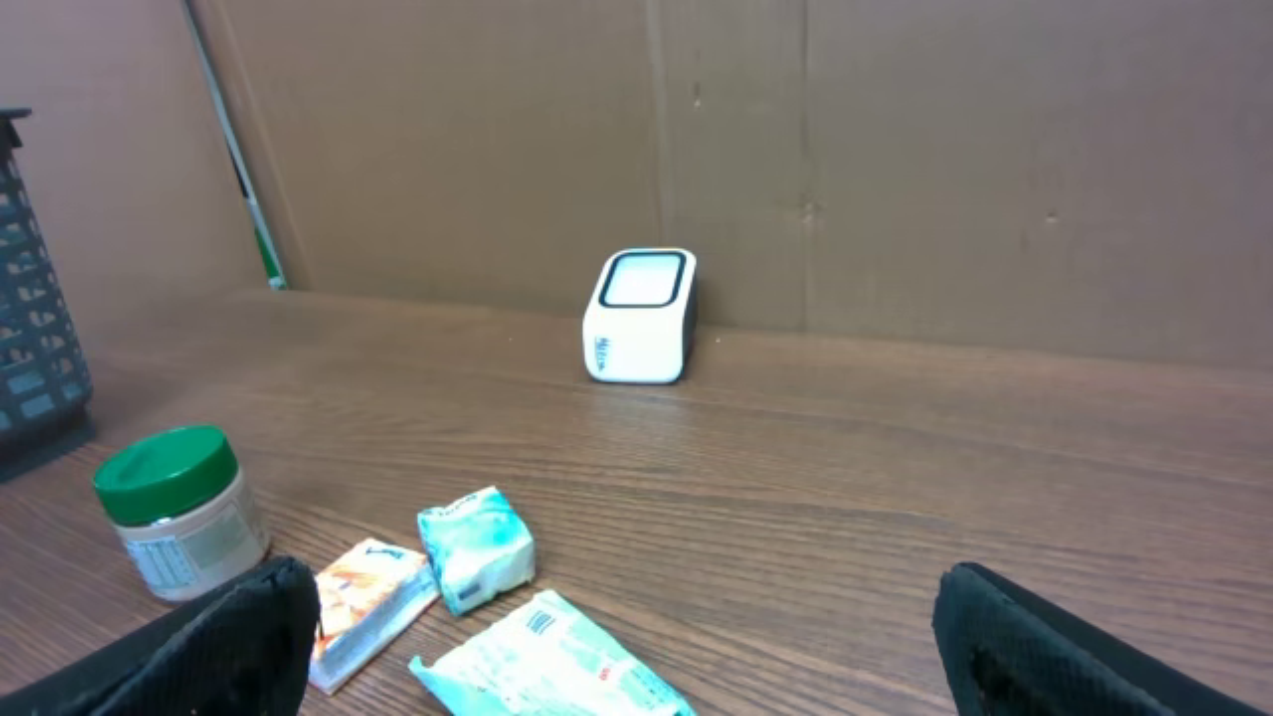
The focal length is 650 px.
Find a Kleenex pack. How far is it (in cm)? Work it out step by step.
Location: (480, 543)
Endpoints: (430, 566), (528, 531)
Apparent size = √((528 − 430)² + (566 − 531)²) = 104 px
True size ≈ 5.4 cm
Distance from the camera = focal length × true size ÷ apparent size = 650 × 5.4 ÷ 104 = 33.8 cm
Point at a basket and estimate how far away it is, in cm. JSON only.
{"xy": [46, 388], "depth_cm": 51.6}
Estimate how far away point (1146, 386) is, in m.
0.48
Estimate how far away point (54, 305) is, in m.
0.52
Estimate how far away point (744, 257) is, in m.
0.64
